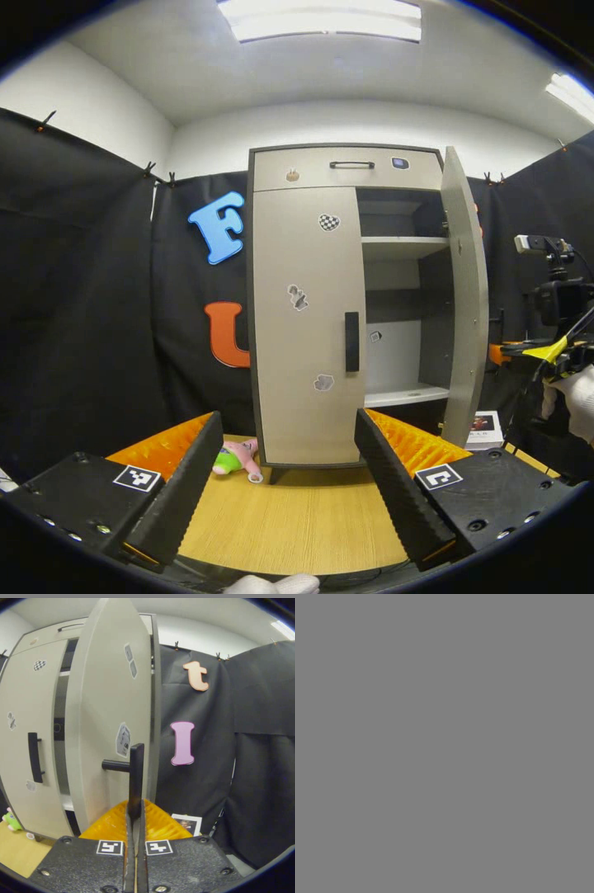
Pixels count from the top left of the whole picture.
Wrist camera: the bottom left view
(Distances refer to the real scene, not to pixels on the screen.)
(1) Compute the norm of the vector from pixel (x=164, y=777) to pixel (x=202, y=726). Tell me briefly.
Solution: Approximately 0.456 meters.
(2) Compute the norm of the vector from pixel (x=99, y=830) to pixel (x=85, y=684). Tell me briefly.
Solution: Approximately 0.126 meters.
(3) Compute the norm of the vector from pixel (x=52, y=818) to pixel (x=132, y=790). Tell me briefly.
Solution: Approximately 0.428 meters.
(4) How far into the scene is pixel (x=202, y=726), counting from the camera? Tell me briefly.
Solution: 0.903 meters, roughly.
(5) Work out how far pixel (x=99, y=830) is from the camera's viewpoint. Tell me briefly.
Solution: Looks like 0.079 meters.
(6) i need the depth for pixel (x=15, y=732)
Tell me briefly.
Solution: 0.269 meters from the camera.
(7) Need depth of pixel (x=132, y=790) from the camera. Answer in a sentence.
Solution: The camera is 0.122 meters from pixel (x=132, y=790).
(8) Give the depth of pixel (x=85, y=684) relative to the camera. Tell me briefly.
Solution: Around 0.099 meters.
